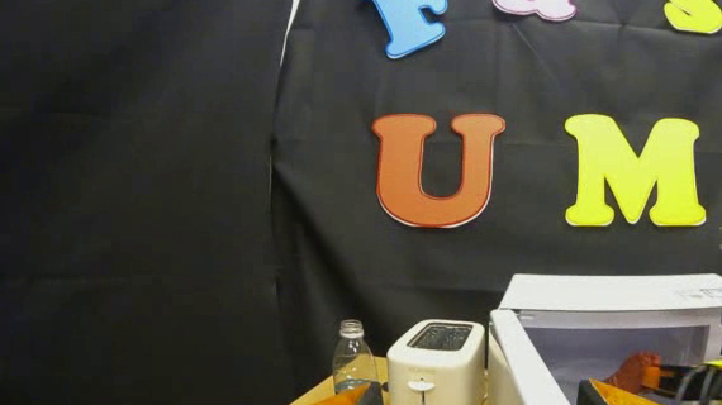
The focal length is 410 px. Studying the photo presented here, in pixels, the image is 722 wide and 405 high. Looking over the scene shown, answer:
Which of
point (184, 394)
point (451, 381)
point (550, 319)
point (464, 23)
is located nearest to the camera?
point (550, 319)

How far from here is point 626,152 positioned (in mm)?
751

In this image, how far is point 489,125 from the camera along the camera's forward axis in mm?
870

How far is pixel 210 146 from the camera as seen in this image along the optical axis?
2.756ft

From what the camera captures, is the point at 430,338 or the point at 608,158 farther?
the point at 608,158

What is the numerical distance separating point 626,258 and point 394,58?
0.781m

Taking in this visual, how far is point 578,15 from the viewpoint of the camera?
2.671ft

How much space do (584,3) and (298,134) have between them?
31.99 inches

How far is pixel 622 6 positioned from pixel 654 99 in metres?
0.311

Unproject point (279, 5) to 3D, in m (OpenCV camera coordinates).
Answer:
(-0.257, -0.574, 0.950)

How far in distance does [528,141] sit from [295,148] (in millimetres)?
536

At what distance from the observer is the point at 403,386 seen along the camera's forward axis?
480 mm

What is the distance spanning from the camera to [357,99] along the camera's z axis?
37.70 inches

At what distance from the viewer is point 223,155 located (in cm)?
86.0

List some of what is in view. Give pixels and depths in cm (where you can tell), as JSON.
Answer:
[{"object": "white microwave", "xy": [616, 306], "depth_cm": 40.2}, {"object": "clear bottle", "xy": [354, 356]}, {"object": "white toaster", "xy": [436, 377], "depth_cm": 46.3}, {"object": "food", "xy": [631, 371]}]

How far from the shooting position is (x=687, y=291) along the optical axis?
0.426m

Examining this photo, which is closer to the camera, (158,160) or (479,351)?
(479,351)

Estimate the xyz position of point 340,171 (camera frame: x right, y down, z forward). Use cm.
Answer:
(-5.0, -7.9, 93.0)
